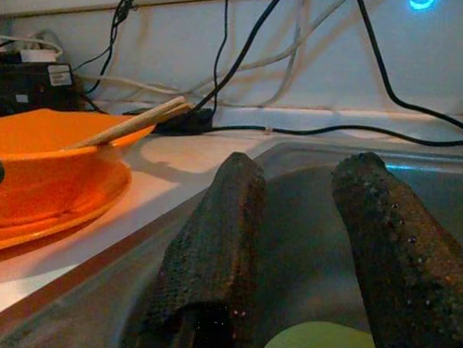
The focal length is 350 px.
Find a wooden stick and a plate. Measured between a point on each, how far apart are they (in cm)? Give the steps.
Wooden stick: pixel (174, 107), depth ~ 23.7 cm
Plate: pixel (14, 235), depth ~ 22.2 cm
Gap across the image ~ 12.6 cm
Depth gap = 23.7 - 22.2 = 1.5 cm
Distance = sqrt(gap across the image**2 + depth gap**2) = sqrt(12.6**2 + 1.5**2) = 12.7 cm
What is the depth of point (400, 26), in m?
0.435
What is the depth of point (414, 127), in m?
0.454
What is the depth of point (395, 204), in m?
0.072
